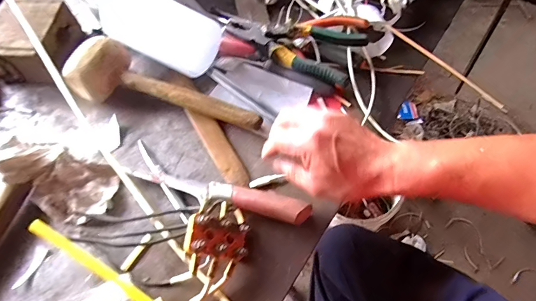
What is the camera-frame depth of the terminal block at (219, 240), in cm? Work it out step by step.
Edge pixels: (191, 233), (246, 241)
Actual size parallel to the image plane ~ 5.8 cm
Apparent size = sqrt((246 - 191)**2 + (241 - 233)**2) = 56 px
Focal length ~ 360 px
Depth = focal length * actual size / apparent size = 360 * 5.8 / 56 = 37.3 cm
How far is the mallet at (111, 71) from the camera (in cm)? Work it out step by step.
Edge pixels: (83, 41), (256, 130)
Actual size parallel to the image plane ~ 25.1 cm
Apparent size = sqrt((256 - 83)**2 + (130 - 41)**2) = 195 px
Depth = focal length * actual size / apparent size = 360 * 25.1 / 195 = 46.3 cm
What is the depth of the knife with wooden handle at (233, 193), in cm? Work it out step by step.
Edge pixels: (124, 168), (309, 217)
Actual size parallel to the image plane ~ 22.1 cm
Apparent size = sqrt((309 - 124)**2 + (217 - 168)**2) = 191 px
Depth = focal length * actual size / apparent size = 360 * 22.1 / 191 = 41.7 cm
